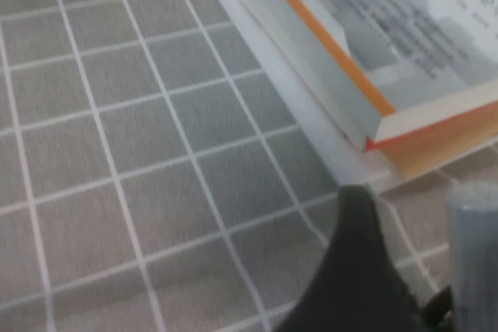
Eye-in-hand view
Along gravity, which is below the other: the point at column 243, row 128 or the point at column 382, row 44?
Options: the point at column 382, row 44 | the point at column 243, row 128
the point at column 243, row 128
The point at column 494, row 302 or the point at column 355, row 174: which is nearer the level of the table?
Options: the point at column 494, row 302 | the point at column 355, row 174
the point at column 355, row 174
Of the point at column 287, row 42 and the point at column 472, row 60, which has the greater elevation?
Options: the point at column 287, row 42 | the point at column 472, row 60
the point at column 472, row 60
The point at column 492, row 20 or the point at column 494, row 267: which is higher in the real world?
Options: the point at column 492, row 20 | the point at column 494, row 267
the point at column 494, row 267
